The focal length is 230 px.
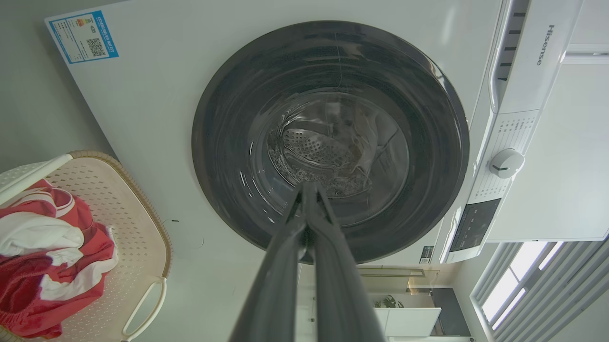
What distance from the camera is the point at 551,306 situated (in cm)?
173.4

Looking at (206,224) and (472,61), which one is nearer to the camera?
(472,61)

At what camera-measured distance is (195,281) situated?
0.860m

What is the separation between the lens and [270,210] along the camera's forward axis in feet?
1.734

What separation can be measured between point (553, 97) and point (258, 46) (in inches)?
20.76

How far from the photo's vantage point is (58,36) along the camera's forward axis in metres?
0.355

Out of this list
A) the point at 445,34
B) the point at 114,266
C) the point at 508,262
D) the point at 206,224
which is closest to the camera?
the point at 445,34

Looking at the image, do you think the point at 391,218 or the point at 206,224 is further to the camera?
the point at 206,224

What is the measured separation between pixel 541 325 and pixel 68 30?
311.7 cm

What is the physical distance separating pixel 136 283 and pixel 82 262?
3.89 inches

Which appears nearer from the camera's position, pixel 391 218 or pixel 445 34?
pixel 445 34

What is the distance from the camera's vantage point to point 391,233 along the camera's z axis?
0.491 metres

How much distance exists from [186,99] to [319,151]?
0.875ft

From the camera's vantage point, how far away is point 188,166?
0.468 m

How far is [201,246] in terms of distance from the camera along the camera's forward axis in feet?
2.000

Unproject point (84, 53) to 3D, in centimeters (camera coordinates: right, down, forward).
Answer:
(-37.9, -22.1, 36.7)

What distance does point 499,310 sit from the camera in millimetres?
2343

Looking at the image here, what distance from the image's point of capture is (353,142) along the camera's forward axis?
45.4 centimetres

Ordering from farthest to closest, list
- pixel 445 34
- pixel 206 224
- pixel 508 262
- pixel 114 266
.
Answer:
pixel 508 262 → pixel 206 224 → pixel 114 266 → pixel 445 34

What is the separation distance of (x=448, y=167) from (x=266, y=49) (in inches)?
13.69

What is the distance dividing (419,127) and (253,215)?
369mm

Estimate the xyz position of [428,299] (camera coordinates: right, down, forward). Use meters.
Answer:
(1.573, 1.513, 2.953)

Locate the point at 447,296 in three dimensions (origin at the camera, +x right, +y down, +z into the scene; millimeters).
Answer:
(1867, 1509, 3021)
